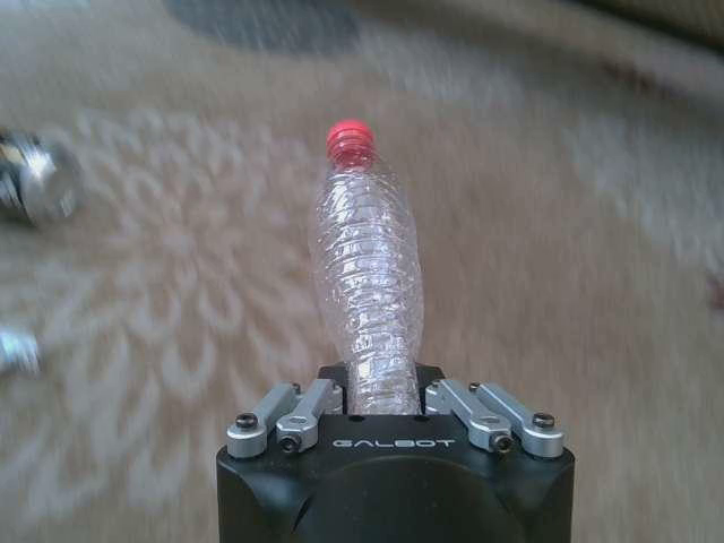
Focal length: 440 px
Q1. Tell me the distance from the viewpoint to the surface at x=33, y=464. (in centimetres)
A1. The surface at x=33, y=464 sits about 25.4 cm away.

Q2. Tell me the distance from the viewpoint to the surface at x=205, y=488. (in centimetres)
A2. The surface at x=205, y=488 sits about 26.4 cm away.

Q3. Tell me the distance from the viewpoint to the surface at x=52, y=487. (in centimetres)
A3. The surface at x=52, y=487 sits about 24.9 cm away.

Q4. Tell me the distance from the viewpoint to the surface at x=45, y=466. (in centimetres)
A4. The surface at x=45, y=466 sits about 25.5 cm away.

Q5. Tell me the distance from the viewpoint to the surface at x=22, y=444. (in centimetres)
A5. The surface at x=22, y=444 sits about 25.9 cm away.

